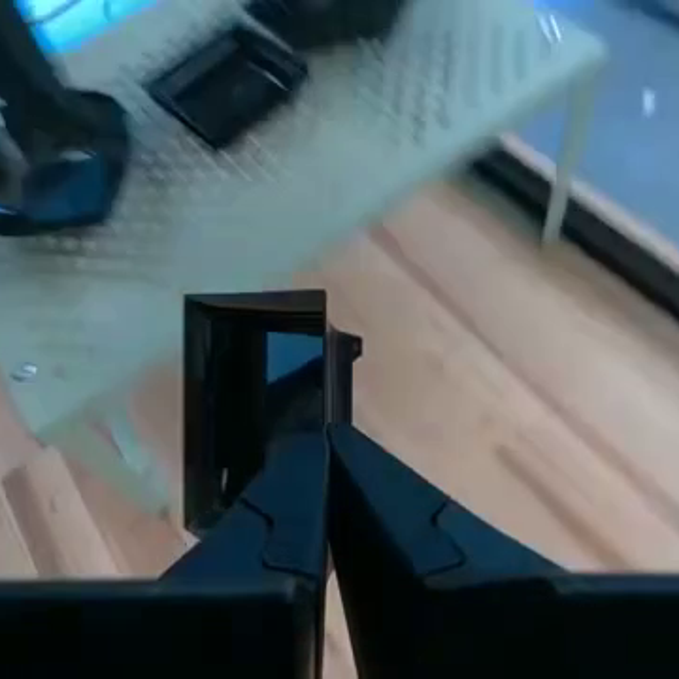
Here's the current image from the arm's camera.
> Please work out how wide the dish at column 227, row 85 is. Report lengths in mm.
About 65 millimeters.
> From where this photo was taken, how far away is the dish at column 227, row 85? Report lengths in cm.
About 30.8 centimeters.
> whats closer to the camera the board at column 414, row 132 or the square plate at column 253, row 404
The square plate.
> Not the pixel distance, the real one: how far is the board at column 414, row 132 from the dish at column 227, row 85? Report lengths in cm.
About 9.7 centimeters.
